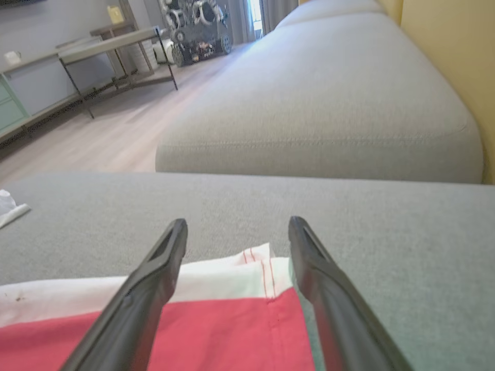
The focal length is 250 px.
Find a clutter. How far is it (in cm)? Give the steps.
Position in the image: (197, 26)
Edges: (169, 34), (226, 21)
Size in the image = √((226 - 169)² + (34 - 21)²) = 58 px
Real size ≈ 67.0 cm
Depth = focal length × real size / size in the image = 250 × 67.0 / 58 = 288.8 cm
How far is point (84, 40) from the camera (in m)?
2.318
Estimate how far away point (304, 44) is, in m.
0.763
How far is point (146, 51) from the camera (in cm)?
291.6
